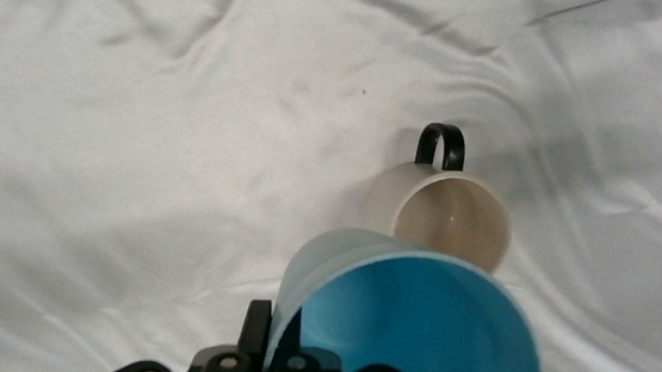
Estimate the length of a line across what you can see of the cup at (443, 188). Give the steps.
True span ~ 9.8 cm
Edges: (389, 169), (506, 211)
Apparent span = sqrt((506 - 389)**2 + (211 - 169)**2) = 124 px
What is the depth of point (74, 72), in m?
0.372
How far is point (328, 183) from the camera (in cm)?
40.6
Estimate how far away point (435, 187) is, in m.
0.410
